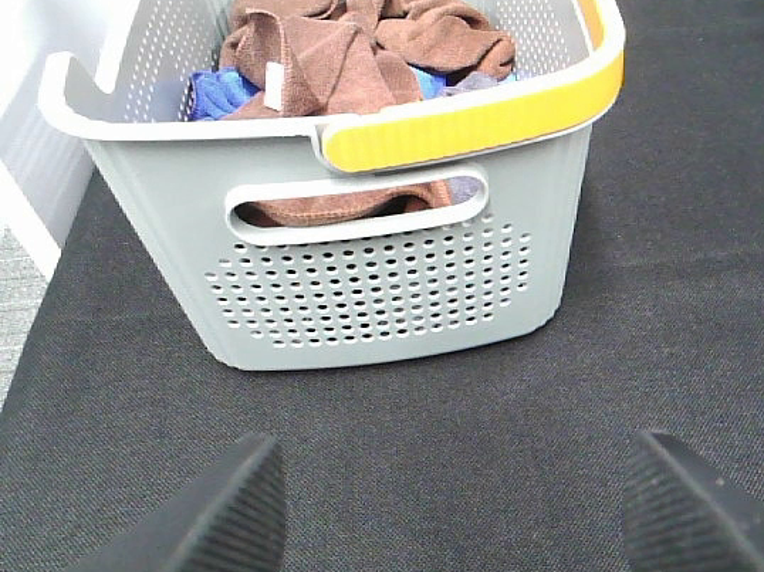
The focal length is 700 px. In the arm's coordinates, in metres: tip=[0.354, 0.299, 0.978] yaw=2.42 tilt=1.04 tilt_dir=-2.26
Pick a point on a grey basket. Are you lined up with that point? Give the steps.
Grey basket: at (382, 281)
Where the gripper would land, going straight down: below the image
Error right in the image ~ -0.042 m
Error up in the image ~ 0.188 m
Image right, in the arm's axes = (cos(yaw), sin(yaw)) = (cos(2.42), sin(2.42)) = (-0.751, 0.661)
Image up, in the arm's axes = (-sin(yaw), cos(yaw)) = (-0.661, -0.751)
Move = error right * image right + error up * image up = -0.042 * (-0.751, 0.661) + 0.188 * (-0.661, -0.751) = (-0.093, -0.169) m
Target = tip + move = (0.354, 0.299) + (-0.093, -0.169) = (0.261, 0.130) m
Distance to move = sqrt((-0.093)**2 + (-0.169)**2) = 0.193 m
Lined up (within 0.02 m)? 0.193 >= 0.02, so no
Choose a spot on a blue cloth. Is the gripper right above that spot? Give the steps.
Blue cloth: at (213, 91)
Where the gripper would land, going straight down: below the image
Error right in the image ~ -0.174 m
Error up in the image ~ 0.372 m
Image right, in the arm's axes = (cos(yaw), sin(yaw)) = (cos(2.42), sin(2.42)) = (-0.751, 0.661)
Image up, in the arm's axes = (-sin(yaw), cos(yaw)) = (-0.661, -0.751)
Move = error right * image right + error up * image up = -0.174 * (-0.751, 0.661) + 0.372 * (-0.661, -0.751) = (-0.115, -0.394) m
Target = tip + move = (0.354, 0.299) + (-0.115, -0.394) = (0.239, -0.095) m
Distance to move = sqrt((-0.115)**2 + (-0.394)**2) = 0.410 m
Lined up (within 0.02 m)? 0.410 >= 0.02, so no
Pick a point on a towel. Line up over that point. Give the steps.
Towel: at (325, 64)
Where the gripper would land, going straight down: below the image
Error right in the image ~ -0.090 m
Error up in the image ~ 0.369 m
Image right, in the arm's axes = (cos(yaw), sin(yaw)) = (cos(2.42), sin(2.42)) = (-0.751, 0.661)
Image up, in the arm's axes = (-sin(yaw), cos(yaw)) = (-0.661, -0.751)
Move = error right * image right + error up * image up = -0.090 * (-0.751, 0.661) + 0.369 * (-0.661, -0.751) = (-0.176, -0.337) m
Target = tip + move = (0.354, 0.299) + (-0.176, -0.337) = (0.178, -0.038) m
Distance to move = sqrt((-0.176)**2 + (-0.337)**2) = 0.380 m
Lined up before the move (within 0.02 m)? 0.380 >= 0.02, so no
